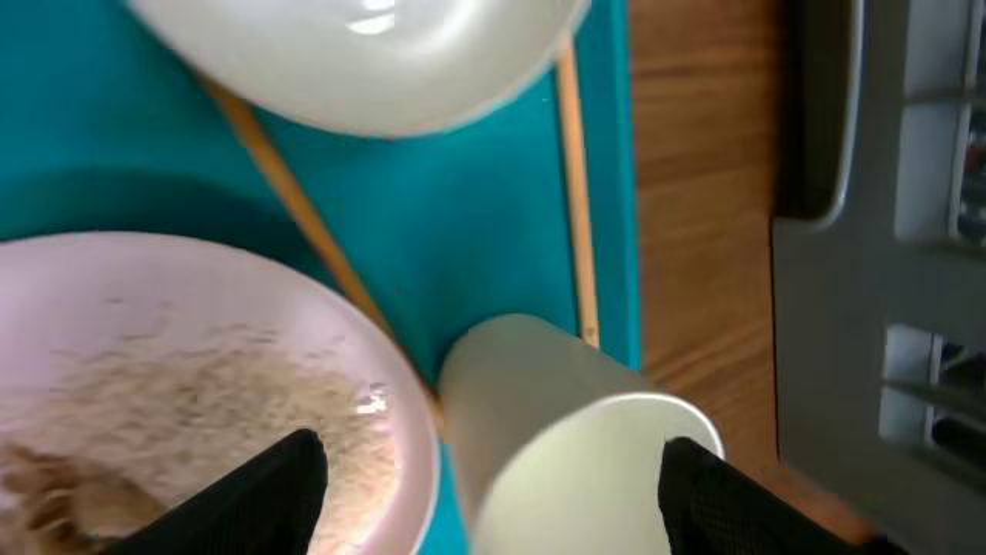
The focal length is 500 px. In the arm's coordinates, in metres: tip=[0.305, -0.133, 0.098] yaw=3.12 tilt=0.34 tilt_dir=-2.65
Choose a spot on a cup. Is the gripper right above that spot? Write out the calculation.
Cup: pixel (563, 424)
Spot straight below the gripper: (412, 295)
Error right in the image ~ 0.025 m
Error up in the image ~ -0.010 m
Image right, in the arm's axes = (cos(yaw), sin(yaw)) = (cos(3.12), sin(3.12)) = (-1.000, 0.022)
Image up, in the arm's axes = (-sin(yaw), cos(yaw)) = (-0.022, -1.000)
Move = error right * image right + error up * image up = 0.025 * (-1.000, 0.022) + (-0.010) * (-0.022, -1.000) = (-0.025, 0.011) m
New position = tip + move = (0.305, -0.133) + (-0.025, 0.011) = (0.280, -0.122) m
Distance to move = sqrt((-0.025)**2 + 0.011**2) = 0.027 m
Lined up (within 0.02 m)? 0.027 >= 0.02, so no
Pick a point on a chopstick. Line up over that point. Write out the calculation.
Chopstick: pixel (234, 108)
Spot straight below the gripper: (412, 295)
Error right in the image ~ -0.051 m
Error up in the image ~ 0.065 m
Image right, in the arm's axes = (cos(yaw), sin(yaw)) = (cos(3.12), sin(3.12)) = (-1.000, 0.022)
Image up, in the arm's axes = (-sin(yaw), cos(yaw)) = (-0.022, -1.000)
Move = error right * image right + error up * image up = -0.051 * (-1.000, 0.022) + 0.065 * (-0.022, -1.000) = (0.050, -0.066) m
New position = tip + move = (0.305, -0.133) + (0.050, -0.066) = (0.355, -0.199) m
Distance to move = sqrt(0.050**2 + (-0.066)**2) = 0.083 m
Lined up before moving (within 0.02 m)? 0.083 >= 0.02, so no
